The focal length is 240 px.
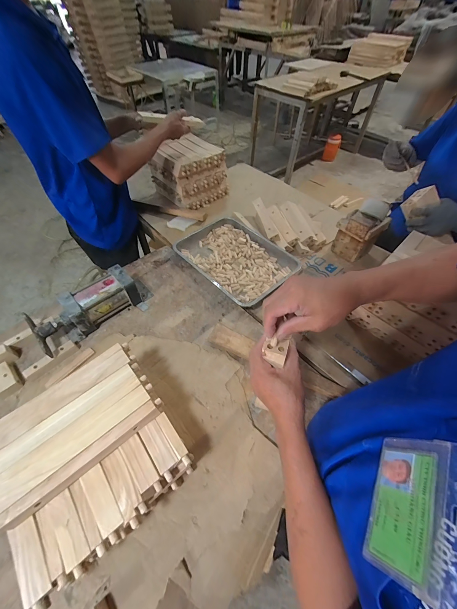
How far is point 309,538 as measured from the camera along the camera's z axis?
29.6 cm

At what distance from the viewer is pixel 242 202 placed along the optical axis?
119.7cm

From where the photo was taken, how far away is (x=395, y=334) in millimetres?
657

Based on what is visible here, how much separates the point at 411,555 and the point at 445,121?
108.3cm

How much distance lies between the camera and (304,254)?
36.14 inches

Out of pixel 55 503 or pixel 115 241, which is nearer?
pixel 55 503

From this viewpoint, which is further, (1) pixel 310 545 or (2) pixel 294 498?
(2) pixel 294 498

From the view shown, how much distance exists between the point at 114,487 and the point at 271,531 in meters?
0.310

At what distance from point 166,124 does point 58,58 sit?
0.325m

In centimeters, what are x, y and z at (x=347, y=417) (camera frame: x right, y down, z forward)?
(17.4, 16.7, 35.9)

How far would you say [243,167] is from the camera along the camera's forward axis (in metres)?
1.263

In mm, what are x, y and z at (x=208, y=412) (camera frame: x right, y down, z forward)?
(-46, 252, 568)

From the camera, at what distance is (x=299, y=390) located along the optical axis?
1.294 feet

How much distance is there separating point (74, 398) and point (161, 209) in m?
0.843

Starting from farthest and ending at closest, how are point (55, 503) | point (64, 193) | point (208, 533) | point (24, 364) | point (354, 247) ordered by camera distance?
1. point (354, 247)
2. point (64, 193)
3. point (24, 364)
4. point (208, 533)
5. point (55, 503)

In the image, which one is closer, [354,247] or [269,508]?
[269,508]

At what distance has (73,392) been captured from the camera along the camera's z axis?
442 mm

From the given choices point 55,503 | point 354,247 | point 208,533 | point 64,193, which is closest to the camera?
point 55,503

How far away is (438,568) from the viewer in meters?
0.160

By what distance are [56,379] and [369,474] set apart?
66.8cm

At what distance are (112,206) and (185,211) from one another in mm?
296

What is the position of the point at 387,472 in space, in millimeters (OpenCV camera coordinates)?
(148, 157, 228)

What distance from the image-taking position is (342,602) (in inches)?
10.00
